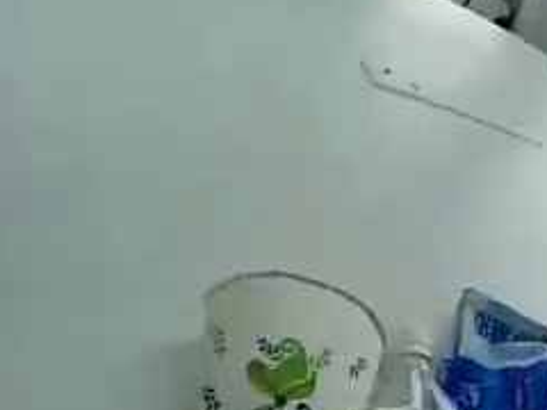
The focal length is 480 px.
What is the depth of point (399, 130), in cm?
40.6
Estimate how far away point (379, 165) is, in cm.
35.8
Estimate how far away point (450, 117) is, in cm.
47.8
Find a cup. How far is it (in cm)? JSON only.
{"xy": [292, 342], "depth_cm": 15.4}
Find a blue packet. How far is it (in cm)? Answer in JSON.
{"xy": [507, 397], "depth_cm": 21.7}
